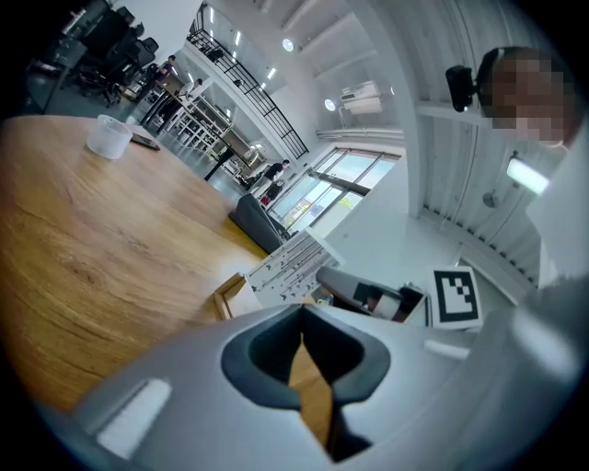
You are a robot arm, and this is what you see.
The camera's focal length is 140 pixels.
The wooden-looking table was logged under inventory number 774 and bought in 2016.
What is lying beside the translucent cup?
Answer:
A dark, flat object that looks like a phone is next to the cup.
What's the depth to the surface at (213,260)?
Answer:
0.27m.
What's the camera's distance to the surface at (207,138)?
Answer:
3.90m.
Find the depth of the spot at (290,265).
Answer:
0.21m.
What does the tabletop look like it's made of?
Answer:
It looks like wood, or a wood-grain laminate.
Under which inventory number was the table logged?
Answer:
Number 774.
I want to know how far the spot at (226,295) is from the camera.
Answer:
0.21m.
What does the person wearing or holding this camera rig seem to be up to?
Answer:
They seem to be moving a gripper over a table, perhaps to record a handling task.
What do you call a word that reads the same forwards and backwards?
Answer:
It is called a palindrome.
